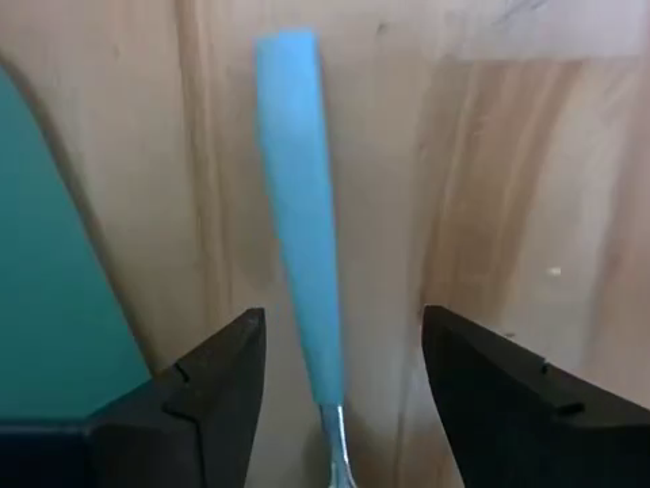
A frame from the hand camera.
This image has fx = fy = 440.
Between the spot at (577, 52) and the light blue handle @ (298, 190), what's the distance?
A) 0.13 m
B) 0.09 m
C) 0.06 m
C

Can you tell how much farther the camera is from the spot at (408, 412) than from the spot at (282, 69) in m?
0.03 m

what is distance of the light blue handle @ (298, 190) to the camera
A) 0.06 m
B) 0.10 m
B

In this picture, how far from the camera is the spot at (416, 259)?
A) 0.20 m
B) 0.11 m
B

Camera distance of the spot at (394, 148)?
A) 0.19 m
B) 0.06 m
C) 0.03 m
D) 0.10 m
D

